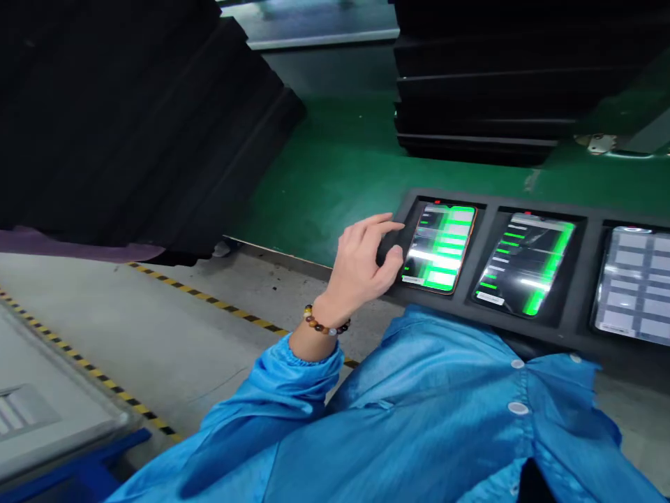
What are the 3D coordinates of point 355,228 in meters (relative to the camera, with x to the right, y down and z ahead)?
(0.026, -0.038, 0.275)

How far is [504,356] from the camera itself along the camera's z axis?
0.31 metres

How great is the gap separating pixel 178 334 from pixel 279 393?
6.122 feet

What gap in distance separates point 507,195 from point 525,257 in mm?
128

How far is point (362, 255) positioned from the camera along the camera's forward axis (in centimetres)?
25.2

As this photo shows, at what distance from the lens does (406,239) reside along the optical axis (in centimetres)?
31.2

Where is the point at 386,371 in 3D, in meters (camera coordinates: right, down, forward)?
(0.093, 0.284, 0.380)

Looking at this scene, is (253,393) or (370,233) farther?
(253,393)

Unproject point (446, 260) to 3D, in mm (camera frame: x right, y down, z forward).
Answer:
(150, 17, 269)

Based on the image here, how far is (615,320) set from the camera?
0.17 meters

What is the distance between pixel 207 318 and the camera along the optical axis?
5.460 feet

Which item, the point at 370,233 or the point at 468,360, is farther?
the point at 468,360

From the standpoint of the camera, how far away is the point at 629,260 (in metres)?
0.17

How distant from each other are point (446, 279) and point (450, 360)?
204 mm

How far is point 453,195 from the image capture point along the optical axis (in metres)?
0.29

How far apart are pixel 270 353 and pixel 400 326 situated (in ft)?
0.87

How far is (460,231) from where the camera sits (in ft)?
0.89

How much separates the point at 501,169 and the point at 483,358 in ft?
1.36

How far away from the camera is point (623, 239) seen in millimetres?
182

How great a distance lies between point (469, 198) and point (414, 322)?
34.9cm
